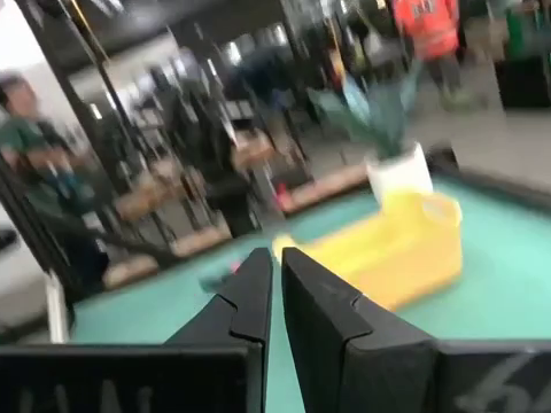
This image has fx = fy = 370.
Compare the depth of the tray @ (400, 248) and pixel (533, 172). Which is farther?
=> pixel (533, 172)
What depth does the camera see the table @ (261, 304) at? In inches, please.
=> 2.8 in
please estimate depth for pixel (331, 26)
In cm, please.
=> 408.4 cm
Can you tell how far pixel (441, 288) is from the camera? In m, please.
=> 0.414 m
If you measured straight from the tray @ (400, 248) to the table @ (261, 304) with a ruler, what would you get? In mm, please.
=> 346 mm
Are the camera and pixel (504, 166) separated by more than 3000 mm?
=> no
